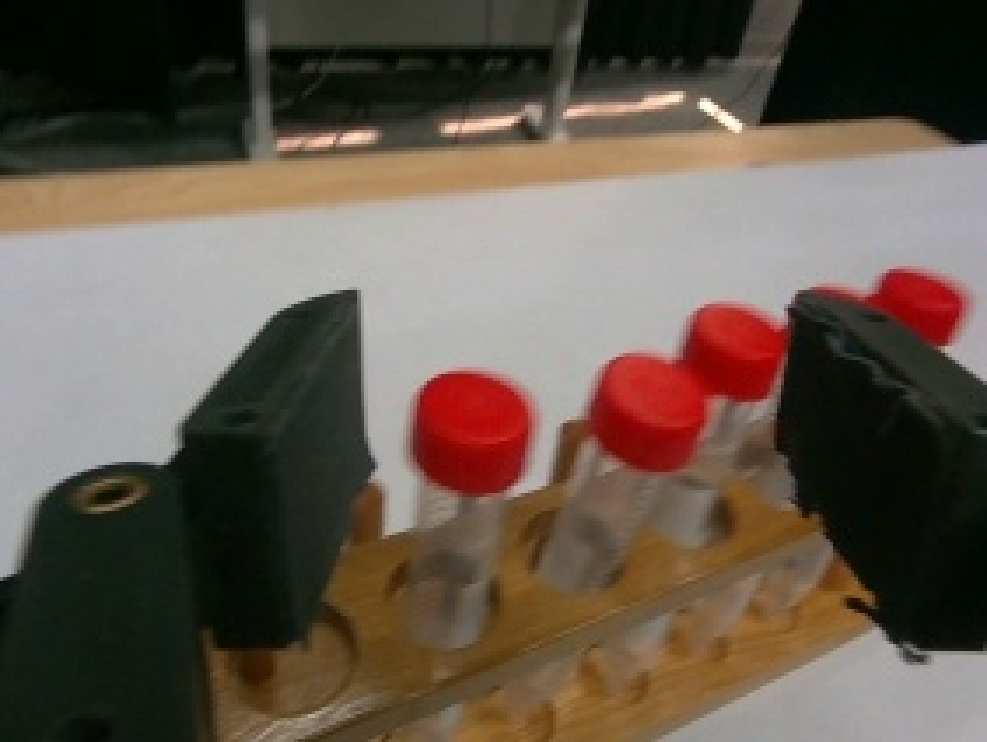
Give the depth of the red cap located at [470, 428] relative to the camera.
Answer: It's roughly 12 centimetres from the lens.
I'd like to know the width of the red cap located at [470, 428].
Answer: About 2 centimetres.
